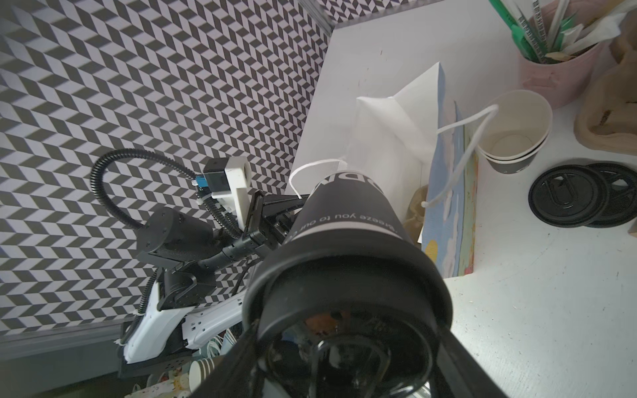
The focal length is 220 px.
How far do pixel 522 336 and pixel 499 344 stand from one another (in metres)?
0.037

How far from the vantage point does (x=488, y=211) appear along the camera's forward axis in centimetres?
40.9

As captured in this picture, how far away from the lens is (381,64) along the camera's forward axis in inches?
23.98

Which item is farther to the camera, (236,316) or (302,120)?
(302,120)

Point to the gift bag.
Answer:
(389, 138)

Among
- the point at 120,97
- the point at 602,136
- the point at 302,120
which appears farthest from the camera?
the point at 302,120

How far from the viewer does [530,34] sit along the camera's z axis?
0.309 metres

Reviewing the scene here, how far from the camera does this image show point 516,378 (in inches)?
13.95

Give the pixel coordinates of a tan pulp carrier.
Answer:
(613, 113)

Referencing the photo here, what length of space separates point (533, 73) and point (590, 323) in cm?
34.4

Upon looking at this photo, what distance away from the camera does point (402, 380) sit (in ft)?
0.280

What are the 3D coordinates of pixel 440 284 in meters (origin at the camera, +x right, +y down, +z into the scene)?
(0.037, 0.025, 0.080)

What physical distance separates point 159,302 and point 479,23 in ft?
2.537

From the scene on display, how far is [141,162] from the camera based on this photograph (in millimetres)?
544

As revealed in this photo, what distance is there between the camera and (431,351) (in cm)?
7.5

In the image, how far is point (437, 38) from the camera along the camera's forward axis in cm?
51.8

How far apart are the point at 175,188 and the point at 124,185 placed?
3.94 inches

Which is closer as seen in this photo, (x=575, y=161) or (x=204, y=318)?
(x=575, y=161)

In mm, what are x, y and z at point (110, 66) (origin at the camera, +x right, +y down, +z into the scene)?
(-476, -278, 469)
